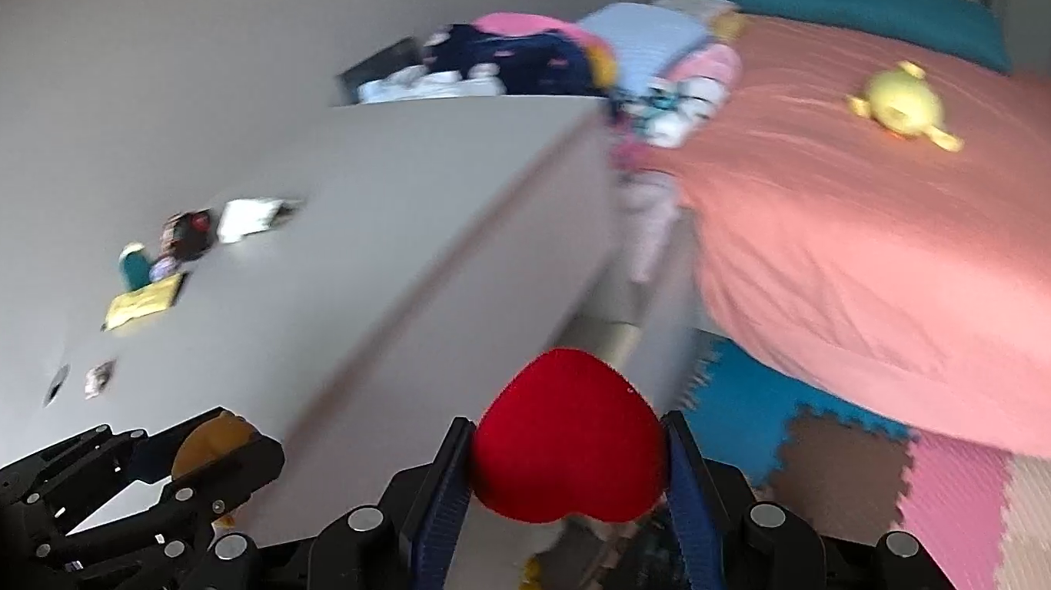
To grasp the red heart cushion at column 567, row 435, what opening width is needed?
=> 4.5 centimeters
